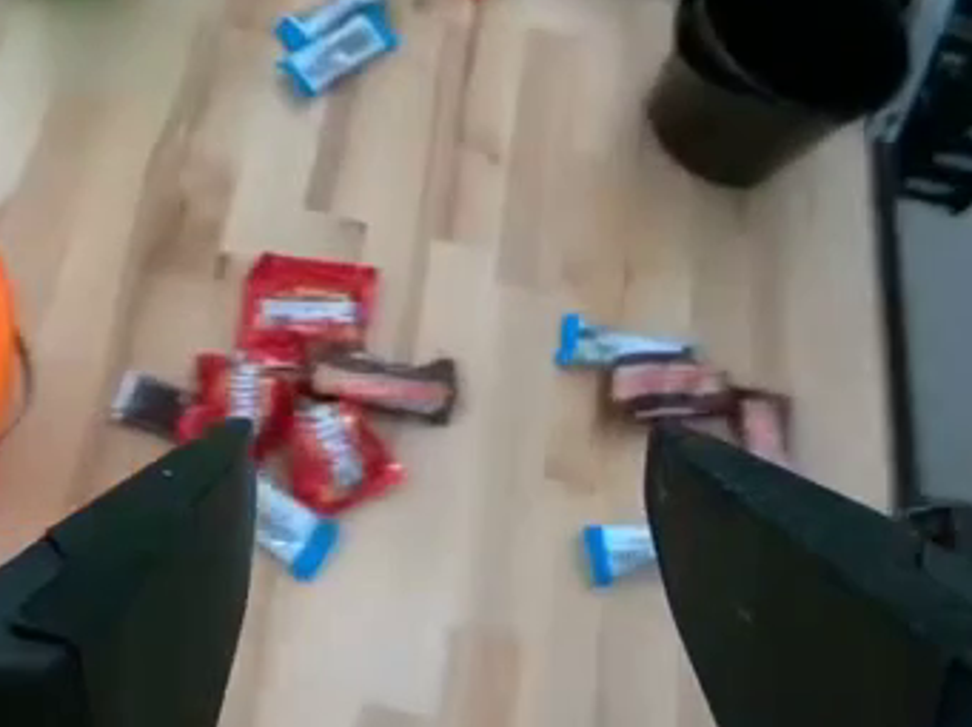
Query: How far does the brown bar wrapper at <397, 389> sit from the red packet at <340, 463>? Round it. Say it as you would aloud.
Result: six centimetres
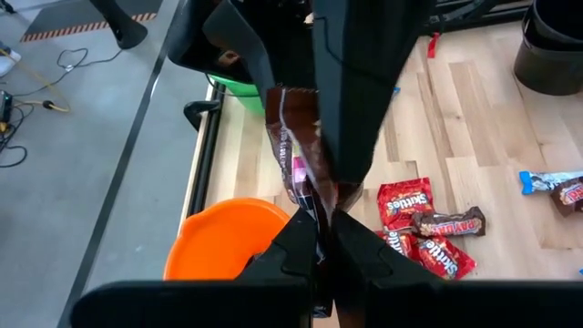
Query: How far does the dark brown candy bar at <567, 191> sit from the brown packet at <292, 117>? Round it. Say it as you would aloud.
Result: forty-five centimetres
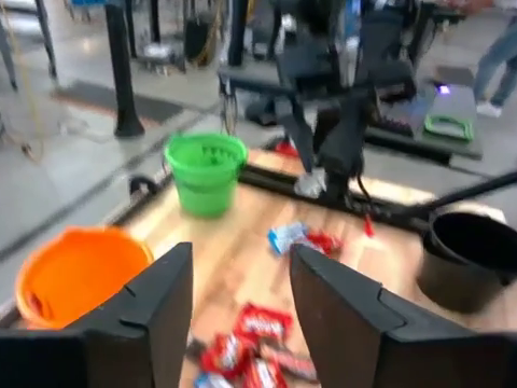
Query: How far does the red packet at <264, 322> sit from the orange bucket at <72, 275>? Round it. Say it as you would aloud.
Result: twenty-nine centimetres
